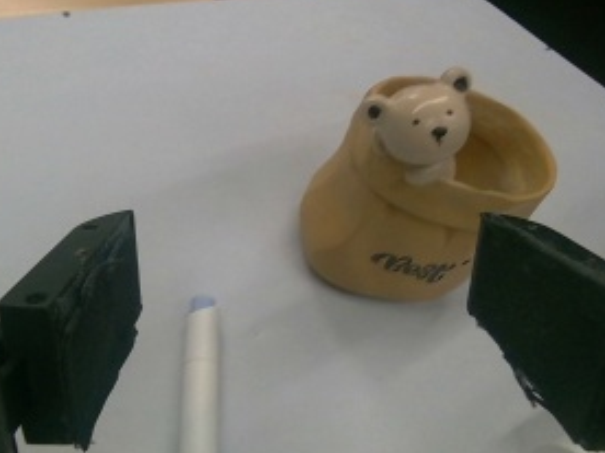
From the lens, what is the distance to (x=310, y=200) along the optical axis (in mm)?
218

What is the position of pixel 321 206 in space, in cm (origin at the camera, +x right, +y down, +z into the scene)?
(0.7, -0.8, 21.0)

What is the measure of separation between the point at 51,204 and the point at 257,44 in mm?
194

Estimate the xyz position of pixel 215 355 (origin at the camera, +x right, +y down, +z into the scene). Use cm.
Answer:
(-3.4, 5.0, 18.2)

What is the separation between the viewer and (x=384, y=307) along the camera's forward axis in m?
0.225

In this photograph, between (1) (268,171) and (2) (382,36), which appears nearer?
(1) (268,171)

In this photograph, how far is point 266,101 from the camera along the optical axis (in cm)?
29.8

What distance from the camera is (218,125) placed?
0.892 ft

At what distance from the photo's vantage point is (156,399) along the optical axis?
0.553ft

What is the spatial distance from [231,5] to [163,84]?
0.386 ft

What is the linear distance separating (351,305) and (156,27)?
230 mm

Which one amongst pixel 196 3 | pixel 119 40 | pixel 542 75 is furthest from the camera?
pixel 542 75

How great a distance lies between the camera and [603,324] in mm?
73

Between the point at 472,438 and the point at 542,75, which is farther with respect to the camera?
the point at 542,75

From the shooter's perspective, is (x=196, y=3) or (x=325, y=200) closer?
(x=325, y=200)

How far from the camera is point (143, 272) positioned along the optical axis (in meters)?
0.200

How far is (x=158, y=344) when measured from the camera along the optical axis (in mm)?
181

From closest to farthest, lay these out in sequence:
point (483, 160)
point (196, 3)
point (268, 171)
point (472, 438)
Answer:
point (472, 438) < point (483, 160) < point (268, 171) < point (196, 3)

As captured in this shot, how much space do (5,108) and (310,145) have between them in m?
0.167

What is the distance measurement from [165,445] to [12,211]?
122mm

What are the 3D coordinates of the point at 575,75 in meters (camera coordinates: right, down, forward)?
(0.237, -0.132, 0.442)

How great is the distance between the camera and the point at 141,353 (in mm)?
177

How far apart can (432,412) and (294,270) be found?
0.274ft
